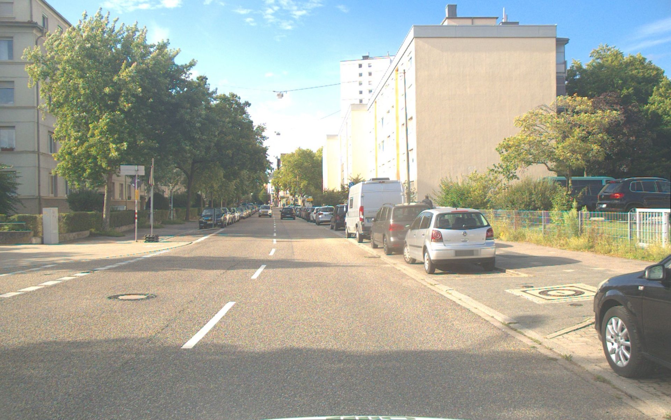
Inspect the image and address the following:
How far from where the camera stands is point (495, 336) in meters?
6.88

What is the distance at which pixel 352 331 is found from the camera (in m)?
7.06

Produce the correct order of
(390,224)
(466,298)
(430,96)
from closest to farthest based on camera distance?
(466,298), (390,224), (430,96)

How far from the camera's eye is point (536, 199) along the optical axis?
24.4m

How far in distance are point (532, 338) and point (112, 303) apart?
6.16 metres

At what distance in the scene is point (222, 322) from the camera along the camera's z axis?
7.49 metres

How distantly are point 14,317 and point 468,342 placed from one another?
6.11 metres

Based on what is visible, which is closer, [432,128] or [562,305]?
[562,305]

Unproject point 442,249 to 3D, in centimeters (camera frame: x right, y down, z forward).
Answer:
(232, 92, 1284)

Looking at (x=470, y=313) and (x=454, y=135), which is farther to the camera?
(x=454, y=135)

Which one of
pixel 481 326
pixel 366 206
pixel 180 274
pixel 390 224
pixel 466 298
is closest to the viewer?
pixel 481 326

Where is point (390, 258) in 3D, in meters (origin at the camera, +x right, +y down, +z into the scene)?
(1.55, 1.51, 17.48)

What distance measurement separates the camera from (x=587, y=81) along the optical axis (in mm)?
53360

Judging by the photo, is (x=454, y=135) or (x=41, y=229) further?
(x=454, y=135)

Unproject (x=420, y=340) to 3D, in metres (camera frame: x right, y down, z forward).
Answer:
(0.94, 1.49, 6.64)

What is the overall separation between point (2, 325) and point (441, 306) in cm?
621

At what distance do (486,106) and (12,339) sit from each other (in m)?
46.4

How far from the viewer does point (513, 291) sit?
992 cm

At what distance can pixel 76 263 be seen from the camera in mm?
15529

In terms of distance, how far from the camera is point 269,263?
50.3 feet

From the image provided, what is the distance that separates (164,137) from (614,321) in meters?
29.0

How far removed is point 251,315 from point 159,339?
1.70 m

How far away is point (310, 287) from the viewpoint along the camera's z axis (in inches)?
426
